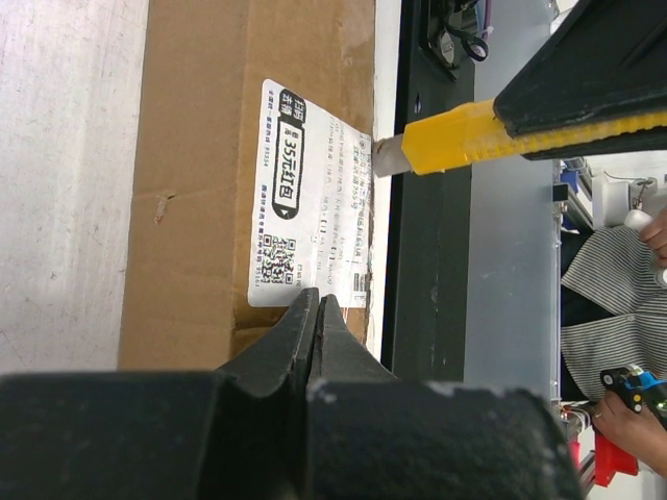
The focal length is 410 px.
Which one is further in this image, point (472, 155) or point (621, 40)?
point (472, 155)

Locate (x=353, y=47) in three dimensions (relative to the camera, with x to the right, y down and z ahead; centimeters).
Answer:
(0.9, -8.3, 16.2)

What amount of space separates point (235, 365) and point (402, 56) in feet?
1.122

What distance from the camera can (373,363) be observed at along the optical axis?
0.084 metres

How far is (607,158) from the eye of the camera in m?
0.957

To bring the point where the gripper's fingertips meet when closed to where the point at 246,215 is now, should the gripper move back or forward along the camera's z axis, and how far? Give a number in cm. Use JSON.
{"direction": "back", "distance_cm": 2.6}

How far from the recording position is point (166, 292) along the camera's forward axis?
140mm

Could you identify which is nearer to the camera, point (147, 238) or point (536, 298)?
point (147, 238)

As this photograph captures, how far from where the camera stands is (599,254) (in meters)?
0.924

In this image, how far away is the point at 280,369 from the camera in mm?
79

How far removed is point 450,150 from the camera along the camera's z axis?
15.4 cm

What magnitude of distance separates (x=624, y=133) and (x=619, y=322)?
0.963m

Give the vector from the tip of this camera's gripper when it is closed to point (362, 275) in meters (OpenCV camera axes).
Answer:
(0.017, -0.009, 0.015)

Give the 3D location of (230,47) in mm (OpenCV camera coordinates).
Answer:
(-32, -66, 130)

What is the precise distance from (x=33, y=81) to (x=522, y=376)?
2.015 feet

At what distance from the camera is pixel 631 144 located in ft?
0.433

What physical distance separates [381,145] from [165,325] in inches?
4.35

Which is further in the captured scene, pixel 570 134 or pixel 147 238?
pixel 147 238

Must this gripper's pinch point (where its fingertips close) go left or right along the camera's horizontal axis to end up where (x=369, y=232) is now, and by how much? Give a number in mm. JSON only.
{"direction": "right", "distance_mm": 21}

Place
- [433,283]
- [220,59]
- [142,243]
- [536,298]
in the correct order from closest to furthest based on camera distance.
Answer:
[220,59] → [142,243] → [433,283] → [536,298]

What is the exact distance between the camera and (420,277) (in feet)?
1.142

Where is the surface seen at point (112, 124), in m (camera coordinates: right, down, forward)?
(-0.089, -0.053, 0.164)

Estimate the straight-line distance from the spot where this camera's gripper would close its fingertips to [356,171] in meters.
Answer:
0.054

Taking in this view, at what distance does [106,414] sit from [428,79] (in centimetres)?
40.3

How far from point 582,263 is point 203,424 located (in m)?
1.078

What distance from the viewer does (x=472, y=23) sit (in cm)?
43.5

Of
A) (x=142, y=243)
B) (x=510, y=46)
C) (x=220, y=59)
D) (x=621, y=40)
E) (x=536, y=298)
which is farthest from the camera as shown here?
(x=536, y=298)
